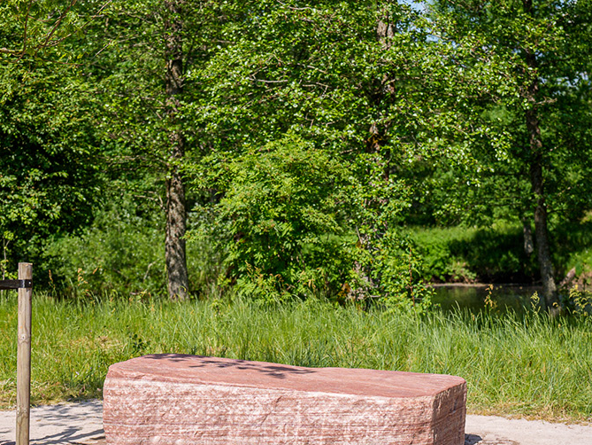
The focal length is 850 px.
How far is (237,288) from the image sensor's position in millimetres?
11078

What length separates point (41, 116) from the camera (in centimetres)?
1353

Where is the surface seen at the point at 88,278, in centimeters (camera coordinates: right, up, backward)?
(-355, -96, -1441)

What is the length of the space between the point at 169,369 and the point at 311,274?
16.3 feet

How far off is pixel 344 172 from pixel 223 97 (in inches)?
111

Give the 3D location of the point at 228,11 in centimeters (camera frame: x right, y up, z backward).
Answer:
(-120, 373, -1503)

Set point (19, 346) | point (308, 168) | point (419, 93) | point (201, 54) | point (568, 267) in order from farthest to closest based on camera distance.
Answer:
point (568, 267)
point (201, 54)
point (419, 93)
point (308, 168)
point (19, 346)

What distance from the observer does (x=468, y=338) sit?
880 centimetres

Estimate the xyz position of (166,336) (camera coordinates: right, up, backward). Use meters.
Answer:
(-1.44, -1.26, -9.40)

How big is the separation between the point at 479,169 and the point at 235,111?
3.62 meters

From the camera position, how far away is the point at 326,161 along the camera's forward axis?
11.1m

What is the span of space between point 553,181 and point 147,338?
40.8 ft

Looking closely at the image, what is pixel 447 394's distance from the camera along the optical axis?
562cm

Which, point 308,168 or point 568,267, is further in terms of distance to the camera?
point 568,267

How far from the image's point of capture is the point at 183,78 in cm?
1409

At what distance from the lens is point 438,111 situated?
12.6 m

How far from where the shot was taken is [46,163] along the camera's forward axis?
46.3 ft

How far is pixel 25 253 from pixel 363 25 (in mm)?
6821

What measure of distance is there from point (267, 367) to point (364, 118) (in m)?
6.99

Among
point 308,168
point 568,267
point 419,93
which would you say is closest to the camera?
point 308,168

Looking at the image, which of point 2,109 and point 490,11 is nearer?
point 2,109

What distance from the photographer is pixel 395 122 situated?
43.2 feet

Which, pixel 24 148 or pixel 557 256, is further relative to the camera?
pixel 557 256
